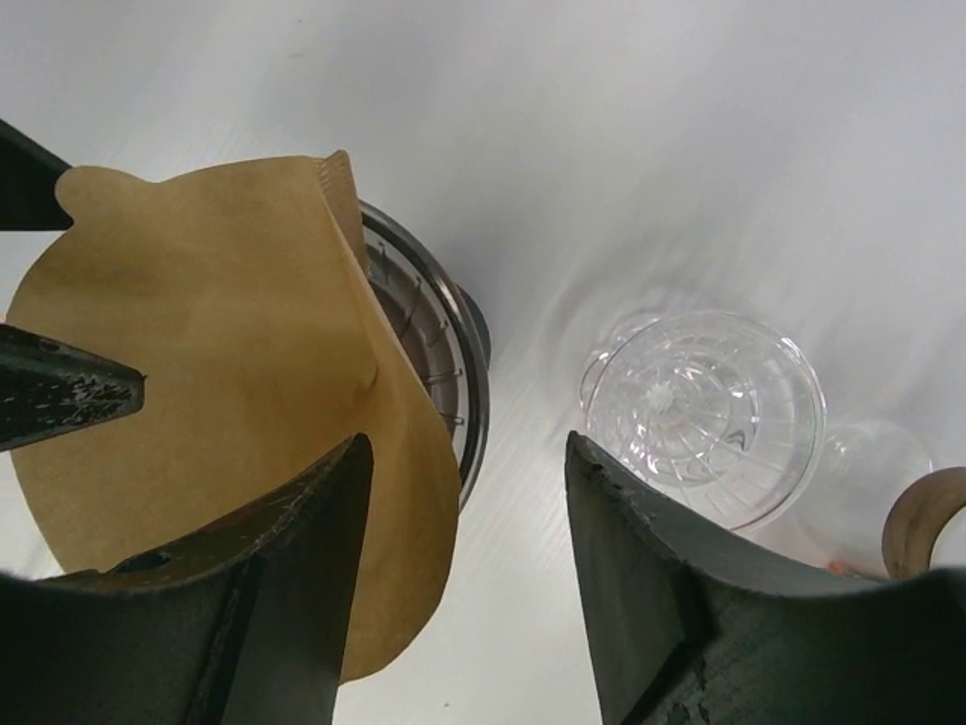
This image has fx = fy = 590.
> The tan paper filter @ [216, 280] closer than 10 cm to the fingertips?
Yes
